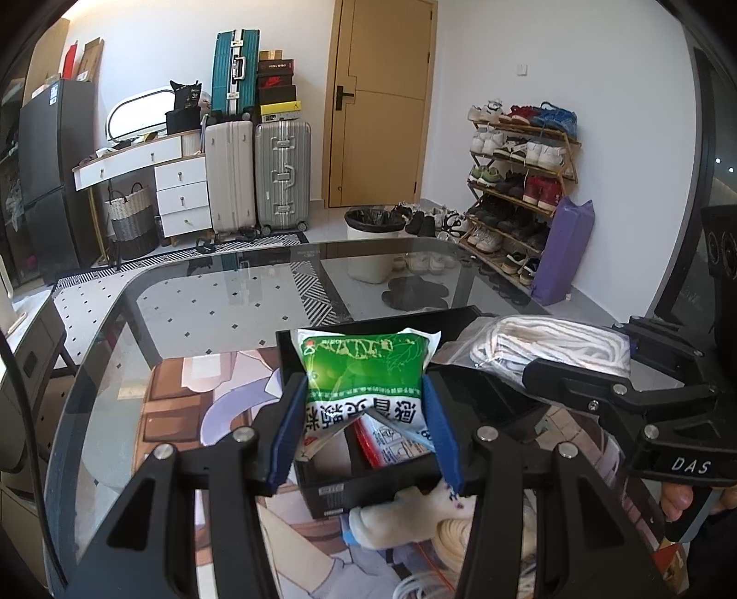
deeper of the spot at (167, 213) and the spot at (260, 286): The spot at (167, 213)
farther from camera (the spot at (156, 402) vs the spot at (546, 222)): The spot at (546, 222)
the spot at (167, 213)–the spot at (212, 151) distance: 1.6 feet
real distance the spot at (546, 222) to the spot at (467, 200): 2.6 feet
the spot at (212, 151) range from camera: 4.3 feet
